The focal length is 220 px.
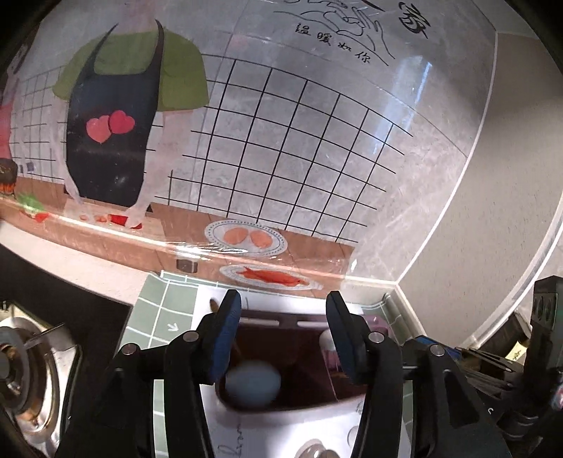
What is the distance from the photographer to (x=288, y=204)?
27.6 centimetres

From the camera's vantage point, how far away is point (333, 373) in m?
0.16

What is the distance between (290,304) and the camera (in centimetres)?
34.2

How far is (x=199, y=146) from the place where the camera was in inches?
8.60

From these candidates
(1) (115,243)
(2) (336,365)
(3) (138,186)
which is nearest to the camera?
(2) (336,365)

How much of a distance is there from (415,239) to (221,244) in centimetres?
32.9

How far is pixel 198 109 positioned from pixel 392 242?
344 mm

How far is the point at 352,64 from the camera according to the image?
178 millimetres

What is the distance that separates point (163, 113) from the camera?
18.8 centimetres

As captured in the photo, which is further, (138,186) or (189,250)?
(189,250)

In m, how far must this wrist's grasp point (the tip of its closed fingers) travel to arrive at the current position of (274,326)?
0.07

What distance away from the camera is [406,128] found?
22.6 centimetres

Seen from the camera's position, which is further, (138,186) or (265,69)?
(138,186)

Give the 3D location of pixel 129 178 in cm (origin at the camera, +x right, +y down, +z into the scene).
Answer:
(-20.0, -7.8, 22.3)

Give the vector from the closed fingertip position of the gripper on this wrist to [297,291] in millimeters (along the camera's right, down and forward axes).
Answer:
(25, 52, 218)

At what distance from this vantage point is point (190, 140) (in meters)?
0.21

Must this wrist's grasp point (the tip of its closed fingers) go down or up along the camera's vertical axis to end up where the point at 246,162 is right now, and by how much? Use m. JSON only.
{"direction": "up", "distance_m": 0.123}

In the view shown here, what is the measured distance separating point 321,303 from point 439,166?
0.31 m

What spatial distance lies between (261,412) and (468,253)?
0.35 meters

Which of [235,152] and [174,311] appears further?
[174,311]

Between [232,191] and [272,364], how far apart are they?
0.20 m

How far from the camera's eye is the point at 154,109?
7.20 inches

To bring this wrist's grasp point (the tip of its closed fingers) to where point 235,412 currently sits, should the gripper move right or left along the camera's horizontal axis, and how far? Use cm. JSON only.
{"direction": "left", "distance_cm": 3.0}

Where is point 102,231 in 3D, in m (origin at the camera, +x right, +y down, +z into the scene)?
(-0.278, -0.011, 0.249)

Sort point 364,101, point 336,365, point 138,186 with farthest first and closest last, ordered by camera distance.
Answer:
point 138,186, point 364,101, point 336,365

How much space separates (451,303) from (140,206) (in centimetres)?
49.4

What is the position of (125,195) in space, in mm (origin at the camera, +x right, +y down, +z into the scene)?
(-215, -59, 234)
